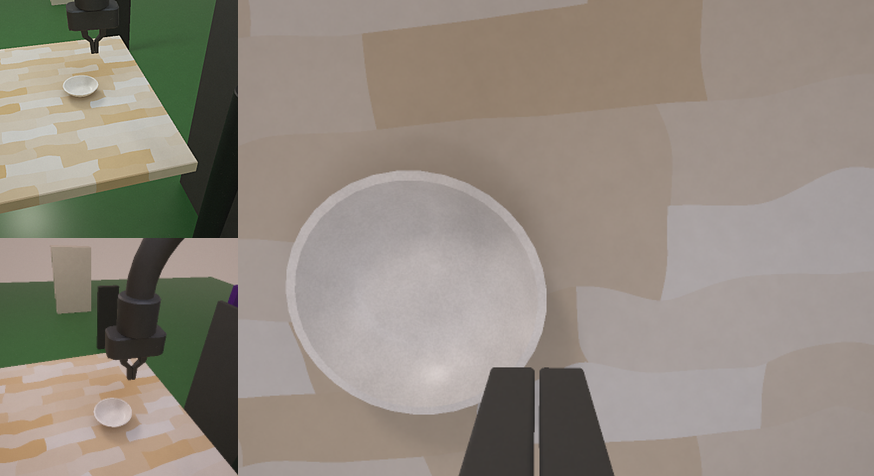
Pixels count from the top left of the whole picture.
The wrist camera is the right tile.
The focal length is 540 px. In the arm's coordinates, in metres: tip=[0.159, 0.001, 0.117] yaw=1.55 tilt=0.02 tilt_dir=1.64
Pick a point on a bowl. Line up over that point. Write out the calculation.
Bowl: pixel (414, 291)
Spot straight below the gripper: (533, 263)
Offset right in the image: about -0.044 m
Offset up in the image: about -0.016 m
Image right, in the arm's axes = (cos(yaw), sin(yaw)) = (cos(1.55), sin(1.55)) = (0.021, 1.000)
Image up, in the arm's axes = (-sin(yaw), cos(yaw)) = (-1.000, 0.021)
Move = offset right * image right + offset up * image up = -0.044 * (0.021, 1.000) + (-0.016) * (-1.000, 0.021) = (0.015, -0.044) m
Target = tip + move = (0.159, 0.001) + (0.015, -0.044) = (0.174, -0.043) m
Length of the move = sqrt(0.015^2 + (-0.044)^2) = 0.046 m
Lined up to begin with (within 0.02 m)? 0.046 >= 0.02, so no
